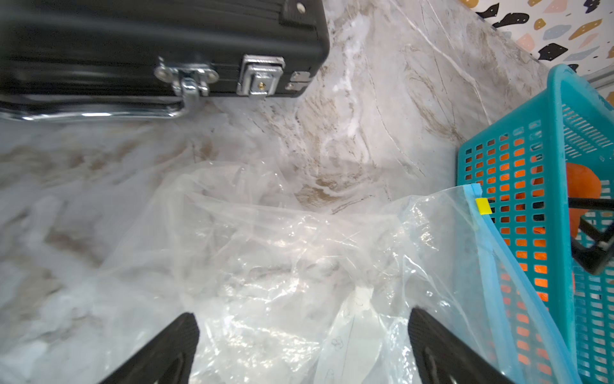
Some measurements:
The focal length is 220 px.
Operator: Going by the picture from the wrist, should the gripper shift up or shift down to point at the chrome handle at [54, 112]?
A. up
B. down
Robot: A. up
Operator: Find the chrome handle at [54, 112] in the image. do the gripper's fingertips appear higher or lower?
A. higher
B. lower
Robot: B. lower
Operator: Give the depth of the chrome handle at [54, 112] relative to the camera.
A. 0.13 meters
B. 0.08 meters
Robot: A. 0.13 meters
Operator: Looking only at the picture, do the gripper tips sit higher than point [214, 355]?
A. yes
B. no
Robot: A. yes
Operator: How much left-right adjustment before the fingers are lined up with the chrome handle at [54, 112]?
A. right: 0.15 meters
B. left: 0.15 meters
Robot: B. left: 0.15 meters
